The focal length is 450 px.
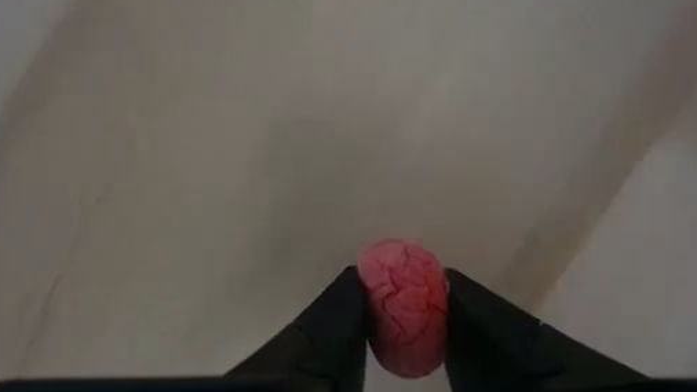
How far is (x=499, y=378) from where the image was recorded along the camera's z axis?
0.067 meters

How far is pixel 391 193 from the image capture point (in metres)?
0.114

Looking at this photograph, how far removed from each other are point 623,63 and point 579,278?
5.7cm

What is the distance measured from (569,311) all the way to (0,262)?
5.86 inches

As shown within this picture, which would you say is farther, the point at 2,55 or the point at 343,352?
the point at 2,55

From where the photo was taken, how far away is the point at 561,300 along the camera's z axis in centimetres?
11.8

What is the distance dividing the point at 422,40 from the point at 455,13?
1.0 cm

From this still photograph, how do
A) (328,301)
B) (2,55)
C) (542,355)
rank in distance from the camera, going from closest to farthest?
(542,355), (328,301), (2,55)

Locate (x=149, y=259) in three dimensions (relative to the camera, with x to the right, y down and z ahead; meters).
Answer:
(-0.051, 0.016, 0.114)

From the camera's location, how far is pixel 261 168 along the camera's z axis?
11.3 centimetres

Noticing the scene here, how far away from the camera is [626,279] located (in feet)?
0.386

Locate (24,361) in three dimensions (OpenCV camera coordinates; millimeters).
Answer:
(-85, 43, 116)

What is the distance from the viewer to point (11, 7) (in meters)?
0.108

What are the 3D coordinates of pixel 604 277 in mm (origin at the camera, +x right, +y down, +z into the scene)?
(69, 22, 117)

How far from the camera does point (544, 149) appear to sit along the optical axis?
4.48 inches

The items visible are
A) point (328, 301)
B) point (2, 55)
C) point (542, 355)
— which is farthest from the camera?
point (2, 55)

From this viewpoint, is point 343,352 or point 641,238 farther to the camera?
point 641,238

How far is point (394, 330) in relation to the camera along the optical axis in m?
0.088

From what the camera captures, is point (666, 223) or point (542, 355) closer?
point (542, 355)

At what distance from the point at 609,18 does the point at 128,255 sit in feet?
0.444

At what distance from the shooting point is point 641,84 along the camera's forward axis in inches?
4.44

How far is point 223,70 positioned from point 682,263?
0.131 m

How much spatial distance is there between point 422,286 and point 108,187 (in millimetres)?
81
